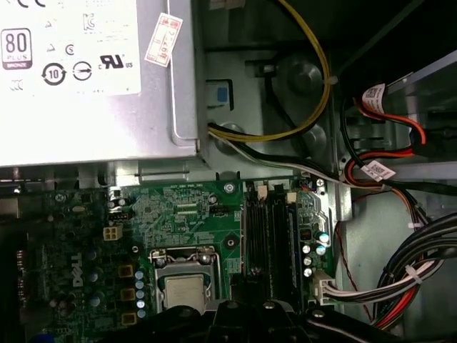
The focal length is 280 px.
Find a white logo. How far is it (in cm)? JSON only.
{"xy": [76, 261], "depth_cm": 21.9}
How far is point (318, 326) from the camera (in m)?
0.10
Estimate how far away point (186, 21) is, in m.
0.08
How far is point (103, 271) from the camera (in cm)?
21.9
